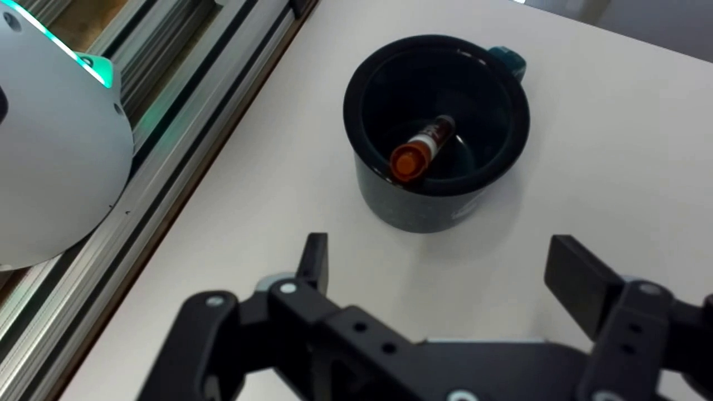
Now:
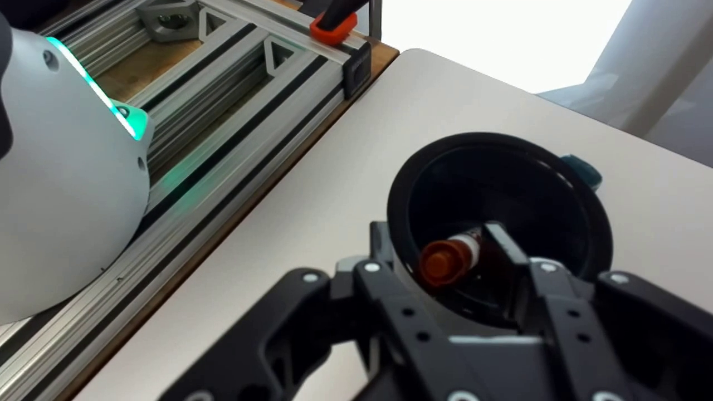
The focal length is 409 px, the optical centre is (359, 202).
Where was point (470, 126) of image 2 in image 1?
[418, 29]
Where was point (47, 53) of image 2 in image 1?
[6, 15]
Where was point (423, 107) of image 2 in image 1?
[372, 16]
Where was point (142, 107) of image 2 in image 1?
[103, 54]
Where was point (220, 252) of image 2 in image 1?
[208, 179]
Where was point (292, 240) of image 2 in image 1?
[270, 160]
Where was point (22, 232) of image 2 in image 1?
[36, 182]
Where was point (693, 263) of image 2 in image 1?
[614, 127]
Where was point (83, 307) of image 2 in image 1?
[103, 240]
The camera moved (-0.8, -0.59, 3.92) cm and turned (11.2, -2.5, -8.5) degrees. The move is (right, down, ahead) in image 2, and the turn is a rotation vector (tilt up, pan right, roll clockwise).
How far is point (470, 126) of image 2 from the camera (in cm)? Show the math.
Match in image 1: (418, 29)
Lens distortion: small
Corrected for the turn = (418, 29) rotated by (-11.2, 2.5, 8.5) degrees = (450, 127)
Disparity in x = 450 − 470 = -20 px
Pixels from centre = 450 − 359 = 91 px
Depth = (focal length × move right − pixels from centre × move ahead) ÷ disparity = (409 × (-0.8) − 91 × 3.92) ÷ (-20) = (-327.2 − 356.72) ÷ (-20) = -683.92 ÷ (-20) = 34.2 cm
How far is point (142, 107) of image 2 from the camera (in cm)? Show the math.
Match in image 1: (103, 54)
Lens distortion: small
Corrected for the turn = (103, 54) rotated by (-11.2, 2.5, 8.5) degrees = (157, 110)
Disparity in x = 157 − 142 = 15 px
Pixels from centre = 157 − 359 = -202 px
Depth = (focal length × move right − pixels from centre × move ahead) ÷ disparity = (409 × (-0.8) − (-202) × 3.92) ÷ 15 = (-327.2 − (-791.84)) ÷ 15 = 464.64 ÷ 15 = 31.0 cm
